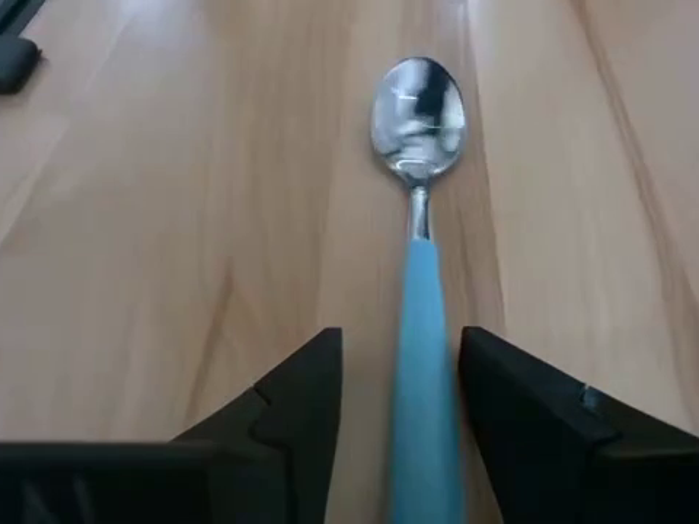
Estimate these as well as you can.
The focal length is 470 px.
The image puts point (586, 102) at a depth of 14.3 cm.
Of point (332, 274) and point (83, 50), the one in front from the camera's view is point (332, 274).
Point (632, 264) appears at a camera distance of 11.2 cm.
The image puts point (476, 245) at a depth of 11.8 cm.
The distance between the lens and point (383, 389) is 10.0 cm.
